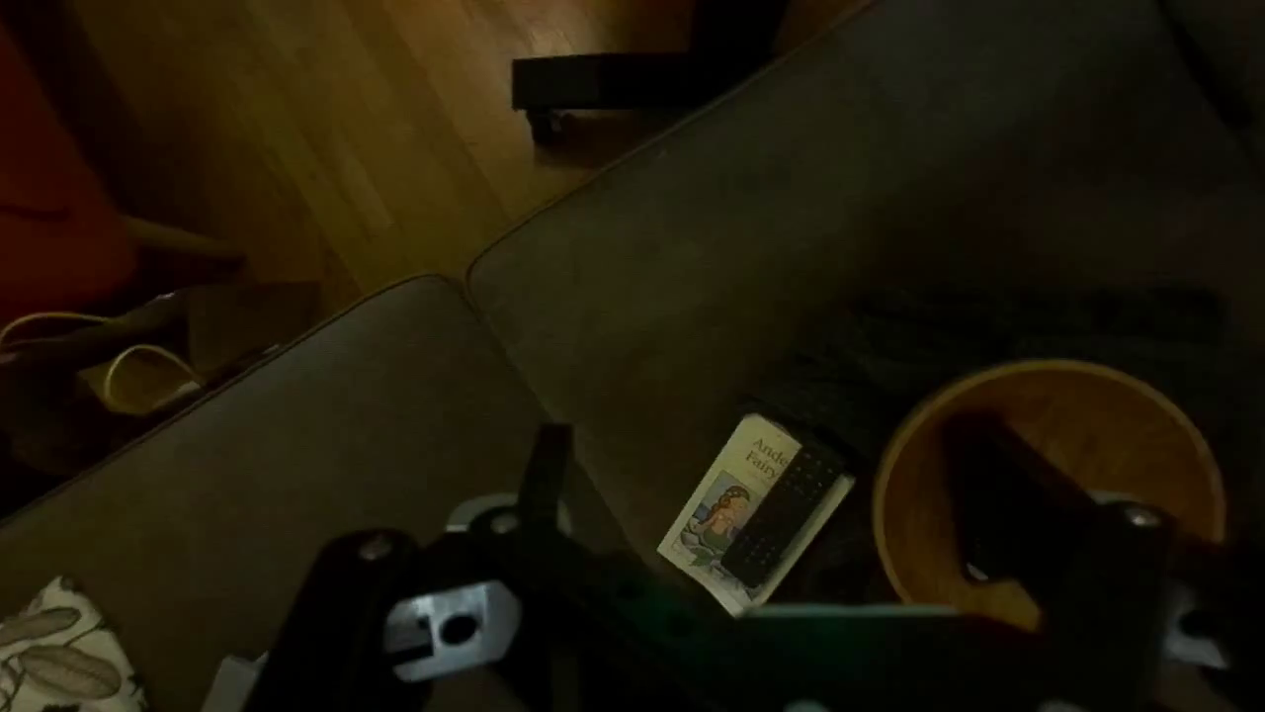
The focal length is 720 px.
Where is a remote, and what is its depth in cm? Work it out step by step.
Position in the image: (787, 514)
Edges: (761, 501), (801, 530)
Size in pixels = sqrt((801 - 761)**2 + (530 - 501)**2) = 49 px
Actual size ~ 4.9 cm
Depth = focal length * actual size / size in pixels = 720 * 4.9 / 49 = 72.0 cm
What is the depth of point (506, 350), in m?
0.81
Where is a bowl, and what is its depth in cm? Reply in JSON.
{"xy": [1048, 368], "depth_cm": 62.3}
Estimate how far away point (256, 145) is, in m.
1.26
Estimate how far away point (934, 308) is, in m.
0.69
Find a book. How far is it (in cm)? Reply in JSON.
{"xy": [761, 445], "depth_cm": 73.9}
